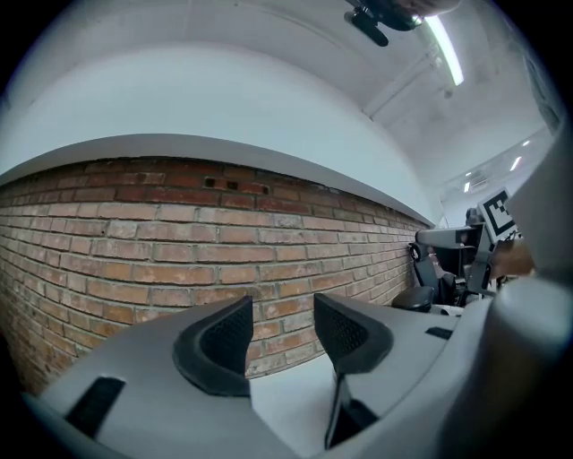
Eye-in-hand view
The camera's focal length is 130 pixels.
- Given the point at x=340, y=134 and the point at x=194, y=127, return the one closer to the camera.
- the point at x=194, y=127
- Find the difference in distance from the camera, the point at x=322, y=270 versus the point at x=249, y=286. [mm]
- about 114 mm
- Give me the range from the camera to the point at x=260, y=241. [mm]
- about 418 mm
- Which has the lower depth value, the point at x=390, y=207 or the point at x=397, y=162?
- the point at x=390, y=207
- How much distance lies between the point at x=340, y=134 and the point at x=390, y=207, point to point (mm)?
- about 656 mm
